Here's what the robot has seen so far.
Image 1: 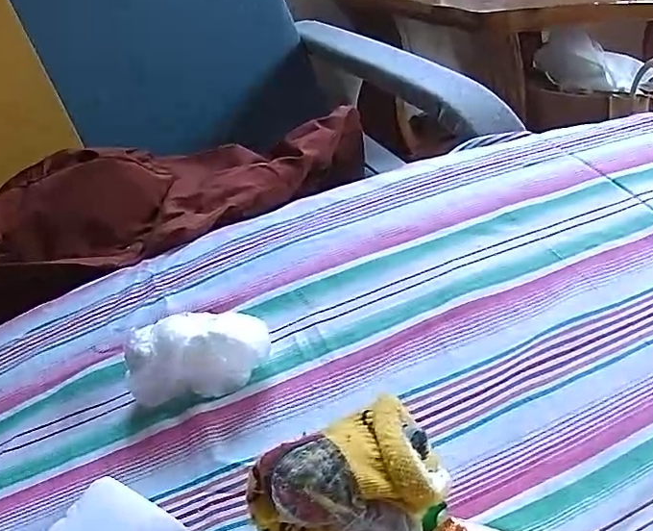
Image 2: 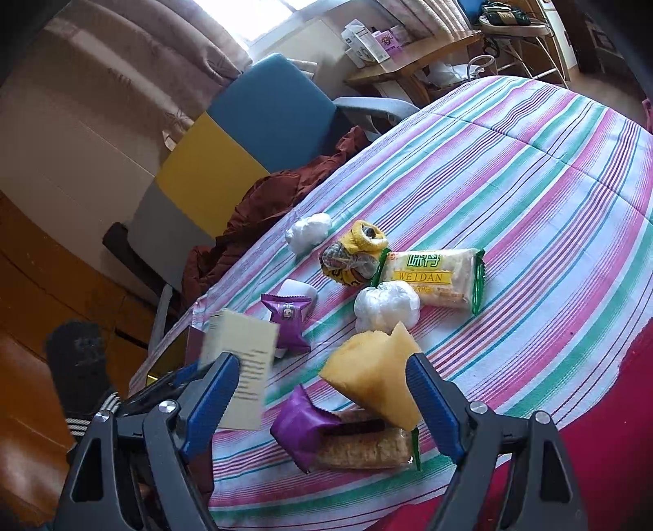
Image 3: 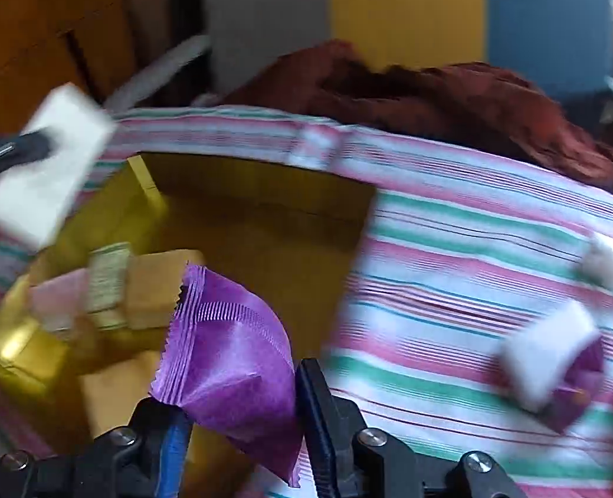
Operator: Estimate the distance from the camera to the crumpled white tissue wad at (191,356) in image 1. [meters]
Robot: 0.280 m
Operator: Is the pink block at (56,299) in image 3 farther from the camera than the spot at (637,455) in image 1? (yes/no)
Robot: yes
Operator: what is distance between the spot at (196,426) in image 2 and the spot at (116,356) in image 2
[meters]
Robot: 1.518 m
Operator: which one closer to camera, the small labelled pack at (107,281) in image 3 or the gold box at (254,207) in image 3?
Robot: the small labelled pack
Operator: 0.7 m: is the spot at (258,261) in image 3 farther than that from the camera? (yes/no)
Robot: no
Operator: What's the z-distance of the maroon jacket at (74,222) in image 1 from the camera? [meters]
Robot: 0.494 m
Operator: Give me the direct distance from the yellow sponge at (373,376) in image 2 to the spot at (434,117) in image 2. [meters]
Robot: 0.451 m
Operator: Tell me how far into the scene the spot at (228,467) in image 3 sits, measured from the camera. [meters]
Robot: 0.202 m
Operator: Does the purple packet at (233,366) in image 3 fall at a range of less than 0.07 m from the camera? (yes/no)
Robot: no
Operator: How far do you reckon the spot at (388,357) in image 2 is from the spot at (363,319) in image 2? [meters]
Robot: 0.076 m
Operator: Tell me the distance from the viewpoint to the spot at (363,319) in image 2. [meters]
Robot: 0.217 m
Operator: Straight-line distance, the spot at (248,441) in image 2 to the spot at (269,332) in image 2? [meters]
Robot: 0.165 m
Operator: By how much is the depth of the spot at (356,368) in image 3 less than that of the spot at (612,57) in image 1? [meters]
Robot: 0.640 m
